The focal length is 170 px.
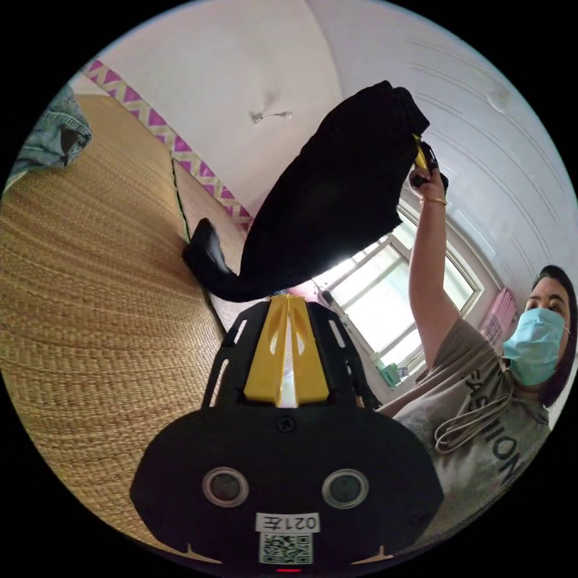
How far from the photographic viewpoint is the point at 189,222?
0.644 m

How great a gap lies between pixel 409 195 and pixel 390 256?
3.532 ft

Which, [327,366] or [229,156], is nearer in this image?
[327,366]

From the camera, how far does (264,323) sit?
0.096m

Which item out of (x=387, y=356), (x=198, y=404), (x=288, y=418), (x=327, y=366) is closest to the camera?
(x=288, y=418)

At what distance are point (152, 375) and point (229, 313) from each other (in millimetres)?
337

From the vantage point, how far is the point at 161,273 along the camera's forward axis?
0.311 metres

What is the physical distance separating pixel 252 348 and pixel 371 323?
7.827 ft

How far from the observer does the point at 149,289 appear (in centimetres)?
25.5

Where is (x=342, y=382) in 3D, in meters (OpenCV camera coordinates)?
(0.022, 0.038, 0.064)

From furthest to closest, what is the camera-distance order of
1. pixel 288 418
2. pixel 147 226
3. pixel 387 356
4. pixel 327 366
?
pixel 387 356
pixel 147 226
pixel 327 366
pixel 288 418

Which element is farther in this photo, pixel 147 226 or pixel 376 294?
pixel 376 294

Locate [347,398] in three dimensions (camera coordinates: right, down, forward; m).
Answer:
(0.023, 0.042, 0.058)

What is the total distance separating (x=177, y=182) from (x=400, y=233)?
2837mm

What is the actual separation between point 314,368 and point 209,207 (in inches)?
65.12

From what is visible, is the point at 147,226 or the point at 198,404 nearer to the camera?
the point at 198,404

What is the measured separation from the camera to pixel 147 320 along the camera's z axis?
21.6 cm

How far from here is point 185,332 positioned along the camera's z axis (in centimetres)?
28.4

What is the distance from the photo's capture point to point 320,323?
9.5 centimetres

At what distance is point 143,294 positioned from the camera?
23.5 cm

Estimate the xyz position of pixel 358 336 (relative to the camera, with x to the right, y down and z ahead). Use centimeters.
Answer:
(86.9, 55.3, 202.5)

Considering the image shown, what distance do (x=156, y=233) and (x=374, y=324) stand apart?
240.5 centimetres

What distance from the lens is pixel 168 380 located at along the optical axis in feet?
0.604
